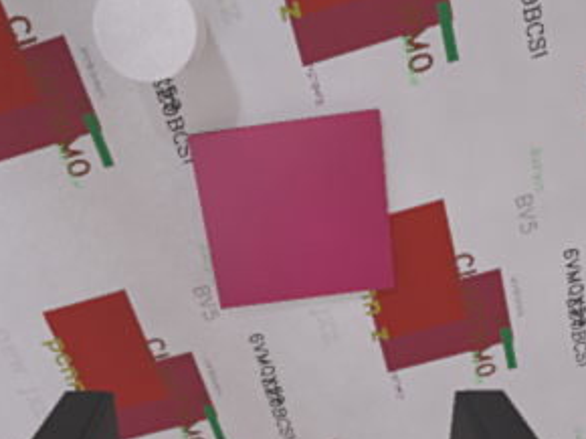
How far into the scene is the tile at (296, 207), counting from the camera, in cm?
Somewhere near 28.8 centimeters.
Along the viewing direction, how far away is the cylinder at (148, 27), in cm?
Depth: 23.6 centimeters.
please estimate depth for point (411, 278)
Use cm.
Roughly 30.7 centimeters from the viewpoint.
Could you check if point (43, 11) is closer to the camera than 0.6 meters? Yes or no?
Yes.
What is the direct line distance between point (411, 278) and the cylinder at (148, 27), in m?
Looks like 0.178 meters.
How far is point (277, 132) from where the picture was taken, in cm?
The camera is 27.7 centimeters from point (277, 132).
